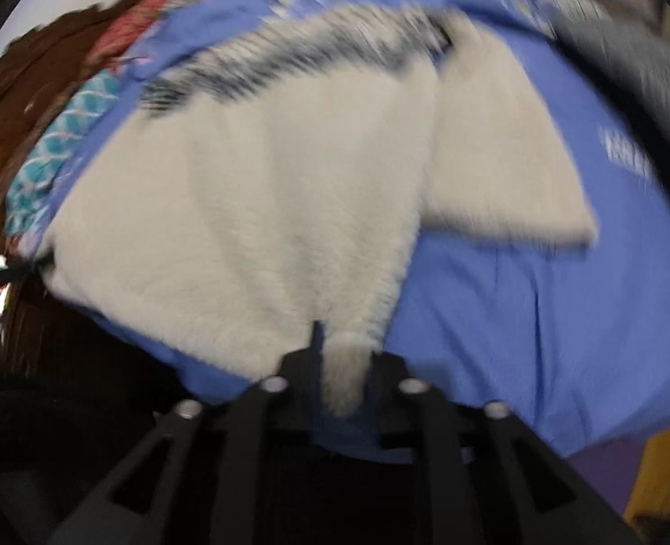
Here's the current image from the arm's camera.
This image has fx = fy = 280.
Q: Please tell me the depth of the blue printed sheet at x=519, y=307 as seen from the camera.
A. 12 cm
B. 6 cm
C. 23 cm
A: A.
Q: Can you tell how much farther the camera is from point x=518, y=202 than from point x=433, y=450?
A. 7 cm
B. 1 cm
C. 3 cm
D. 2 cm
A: A.
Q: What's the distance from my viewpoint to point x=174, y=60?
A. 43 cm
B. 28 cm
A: A.
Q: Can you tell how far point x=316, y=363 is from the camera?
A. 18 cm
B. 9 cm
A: B.
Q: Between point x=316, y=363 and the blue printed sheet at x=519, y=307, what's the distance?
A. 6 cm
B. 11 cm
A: B.
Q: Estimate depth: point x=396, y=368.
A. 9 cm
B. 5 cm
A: A.
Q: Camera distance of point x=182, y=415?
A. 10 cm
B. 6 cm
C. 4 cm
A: B.
